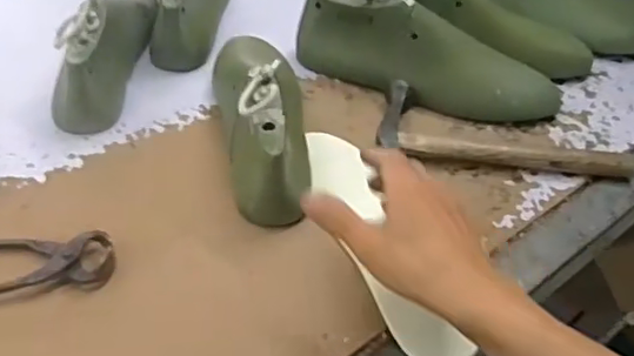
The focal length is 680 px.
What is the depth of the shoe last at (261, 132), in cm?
60.7
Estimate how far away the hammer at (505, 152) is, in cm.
63.5
